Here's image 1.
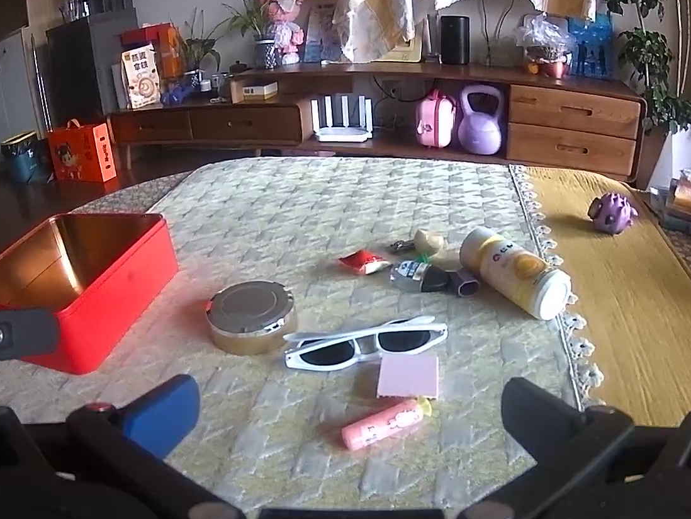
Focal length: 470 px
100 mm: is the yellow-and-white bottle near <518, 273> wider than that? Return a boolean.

false

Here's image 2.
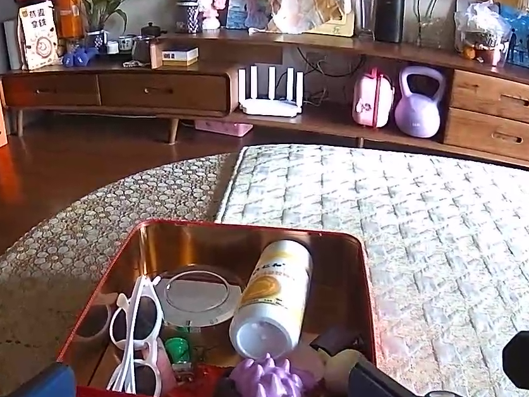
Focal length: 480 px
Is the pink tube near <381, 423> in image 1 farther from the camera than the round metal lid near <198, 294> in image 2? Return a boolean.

false

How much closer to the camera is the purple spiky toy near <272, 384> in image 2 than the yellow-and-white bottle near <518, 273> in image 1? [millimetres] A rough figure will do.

127 mm

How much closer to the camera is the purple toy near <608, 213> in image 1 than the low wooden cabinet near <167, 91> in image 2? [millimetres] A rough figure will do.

1360 mm

